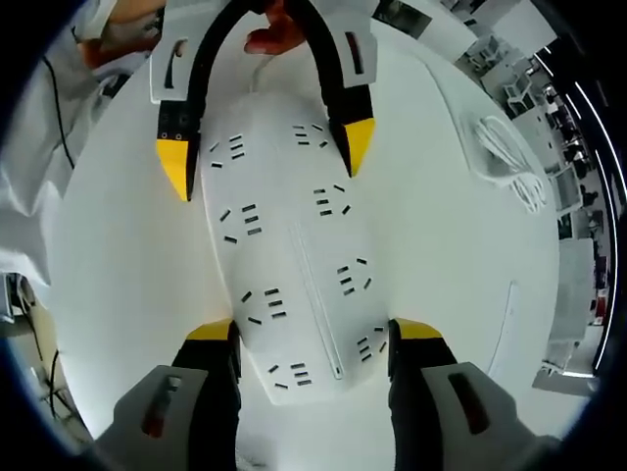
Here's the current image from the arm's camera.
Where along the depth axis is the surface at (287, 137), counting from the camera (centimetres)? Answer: 11.7 cm
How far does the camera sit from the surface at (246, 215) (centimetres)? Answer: 10.7 cm
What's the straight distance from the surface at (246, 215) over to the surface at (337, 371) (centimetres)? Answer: 10.1 cm
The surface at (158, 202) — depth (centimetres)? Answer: 11.9 cm
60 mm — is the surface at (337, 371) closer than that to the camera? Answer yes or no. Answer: no
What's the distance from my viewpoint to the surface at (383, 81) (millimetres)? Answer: 182 mm
